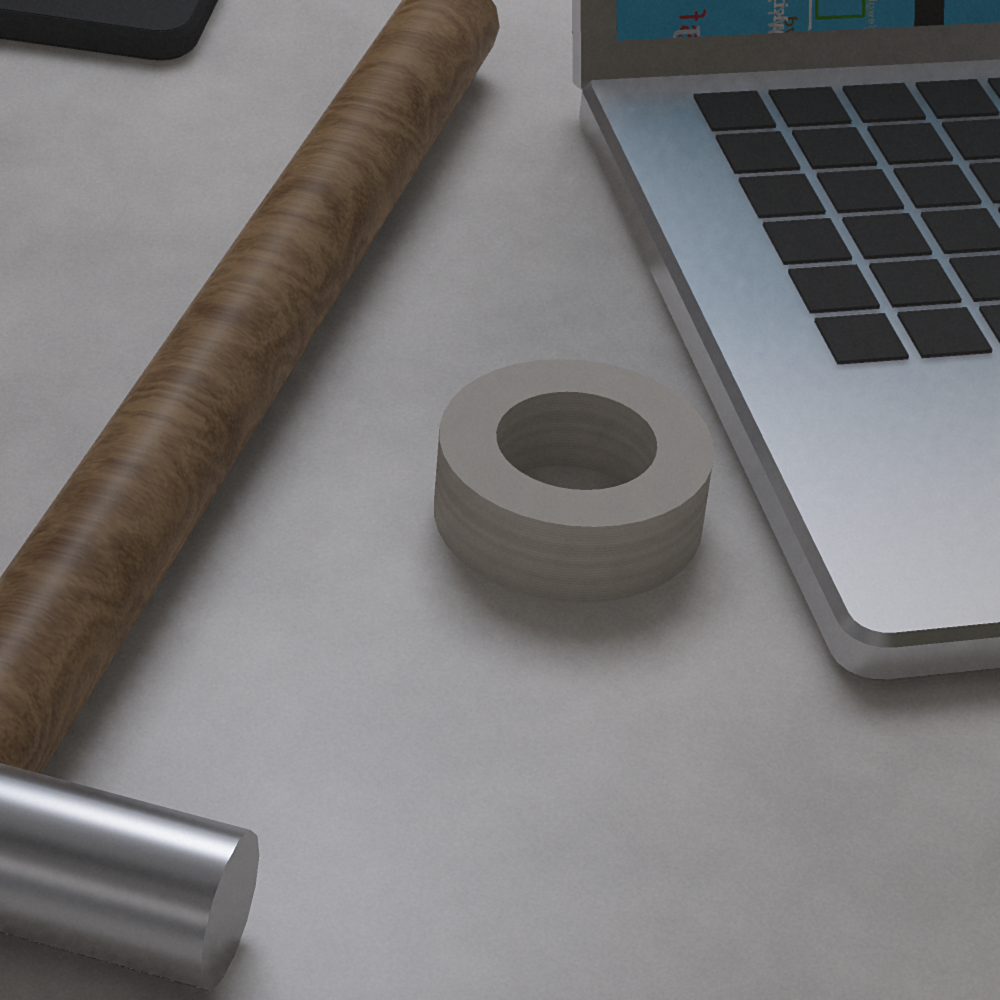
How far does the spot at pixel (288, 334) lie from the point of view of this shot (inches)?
approx. 22.6 inches
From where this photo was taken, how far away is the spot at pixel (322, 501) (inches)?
approx. 22.1 inches
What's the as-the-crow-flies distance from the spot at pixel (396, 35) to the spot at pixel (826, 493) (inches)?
approx. 6.9 inches
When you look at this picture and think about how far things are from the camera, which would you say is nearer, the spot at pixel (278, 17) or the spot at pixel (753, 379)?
the spot at pixel (753, 379)
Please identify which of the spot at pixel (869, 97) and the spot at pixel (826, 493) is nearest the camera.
the spot at pixel (826, 493)
